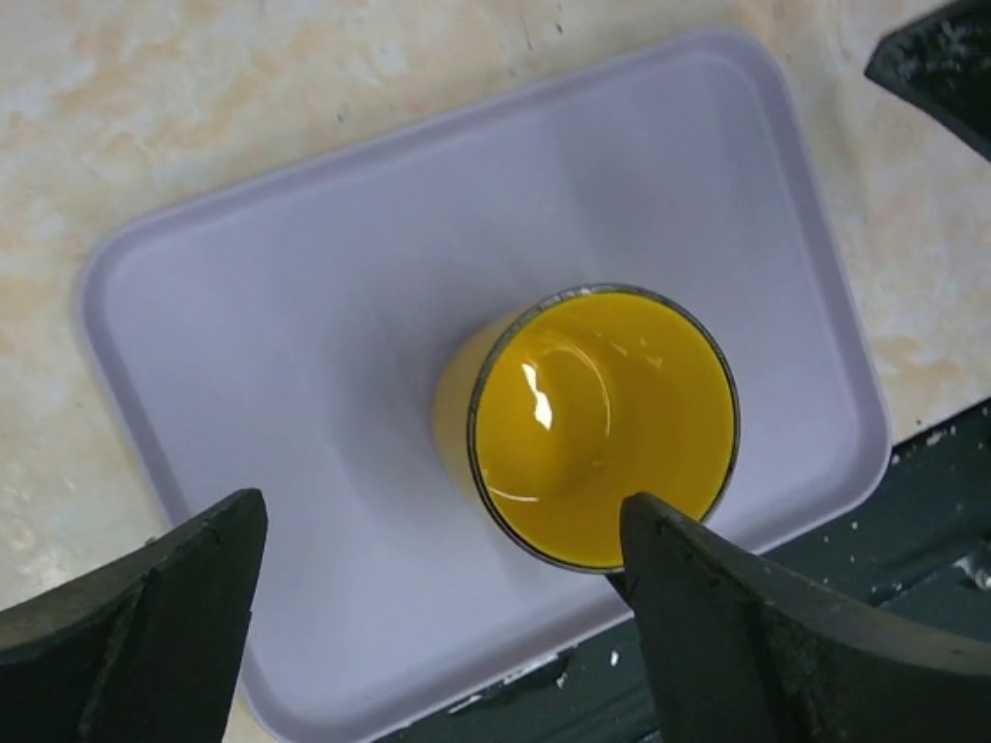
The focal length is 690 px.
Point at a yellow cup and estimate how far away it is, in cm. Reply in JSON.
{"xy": [592, 398], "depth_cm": 28.7}
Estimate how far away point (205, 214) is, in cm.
26.0
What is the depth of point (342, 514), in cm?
27.7
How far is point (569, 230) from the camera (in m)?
0.290
